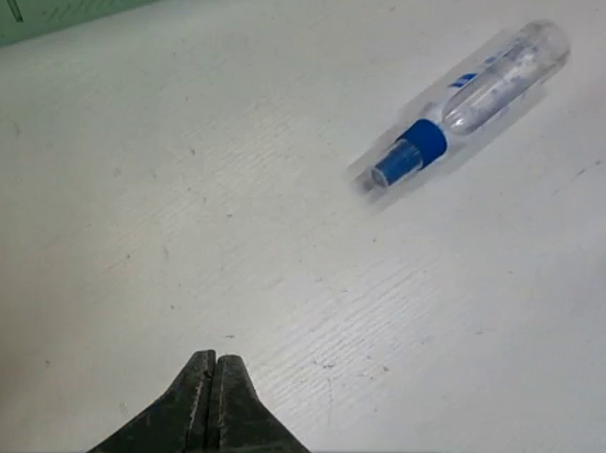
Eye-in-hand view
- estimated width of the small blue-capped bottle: 3 centimeters
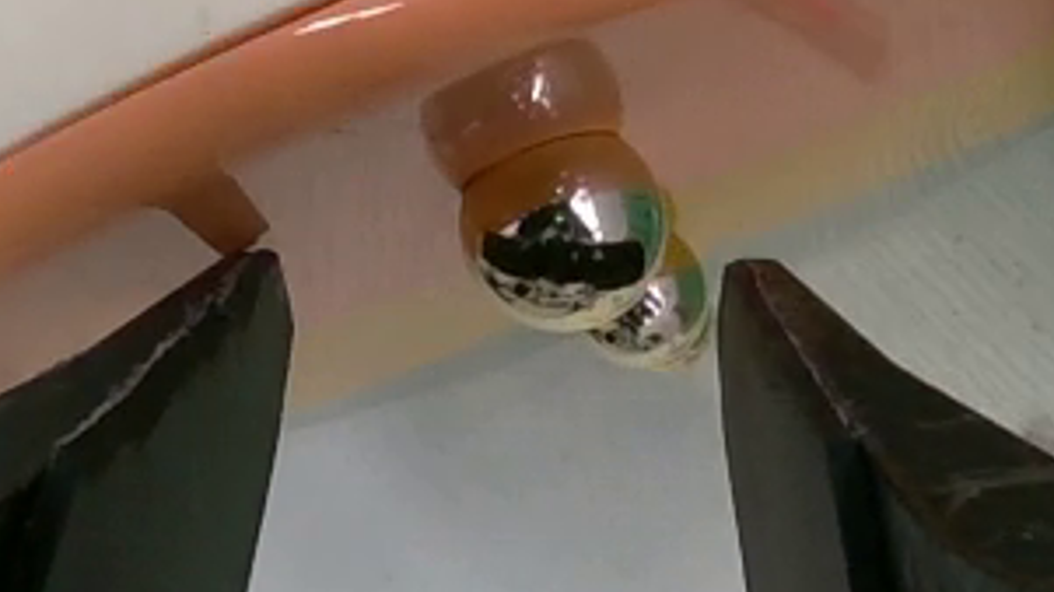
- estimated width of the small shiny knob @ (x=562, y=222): 2 centimeters
